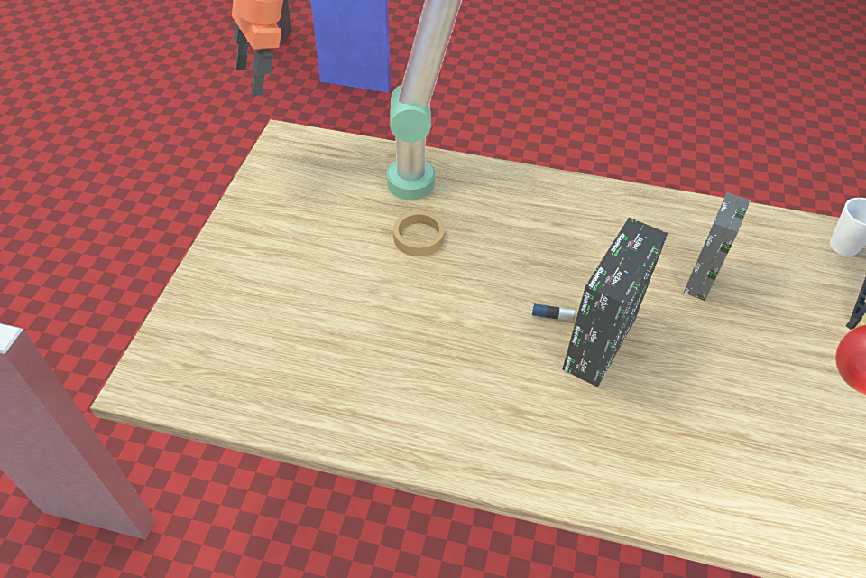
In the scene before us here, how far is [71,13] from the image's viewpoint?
356.8cm

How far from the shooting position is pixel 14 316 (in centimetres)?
239.5

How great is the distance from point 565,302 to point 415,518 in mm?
966

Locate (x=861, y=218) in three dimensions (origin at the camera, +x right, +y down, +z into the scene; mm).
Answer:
(791, -131, 1351)

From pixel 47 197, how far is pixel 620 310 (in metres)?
2.46

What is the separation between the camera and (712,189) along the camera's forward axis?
2.85 m

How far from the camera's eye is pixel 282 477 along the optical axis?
2.06 m

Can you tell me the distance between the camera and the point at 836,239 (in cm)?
135.3

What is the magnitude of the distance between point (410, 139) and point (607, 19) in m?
2.68

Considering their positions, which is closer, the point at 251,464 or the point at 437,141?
the point at 251,464

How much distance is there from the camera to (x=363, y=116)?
10.152 feet

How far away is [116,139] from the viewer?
2973mm

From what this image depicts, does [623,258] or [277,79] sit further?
[277,79]

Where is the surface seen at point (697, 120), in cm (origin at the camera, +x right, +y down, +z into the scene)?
(112.6, -71.6, 311.8)

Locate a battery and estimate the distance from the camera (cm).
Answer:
(553, 312), 124.0 cm

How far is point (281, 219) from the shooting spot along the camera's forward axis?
139.7 centimetres

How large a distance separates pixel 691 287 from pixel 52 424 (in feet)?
4.12

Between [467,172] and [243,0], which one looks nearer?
[243,0]
